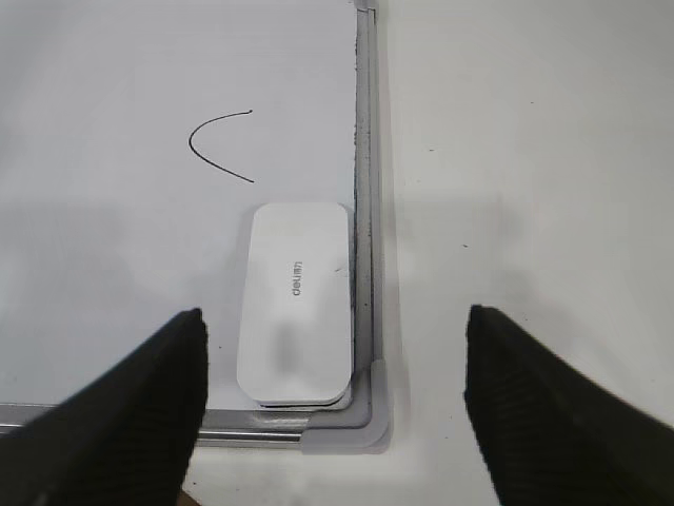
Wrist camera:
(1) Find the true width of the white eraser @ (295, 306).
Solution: It's about 6.0 centimetres across.
